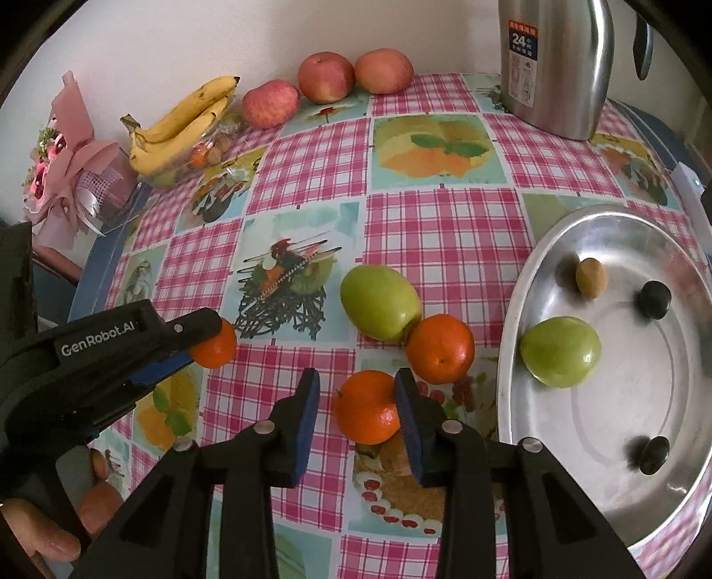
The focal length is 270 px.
Input: If I nudge the small brown fruit @ (589, 282) away from the larger orange @ (364, 405), which way does it travel in the photo, left or right? Return JSON.
Output: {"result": "right"}
Input: Which of the green apple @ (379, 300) or the small brown fruit @ (589, 282) would a right-to-left scan of the image pass over second? Return JSON.
Output: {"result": "the green apple"}
Input: If rows were numbered upward starting from the bottom edge, which of the green apple or the larger orange @ (364, 405) would be in a higher-numbered row? Return JSON.
Output: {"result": "the green apple"}
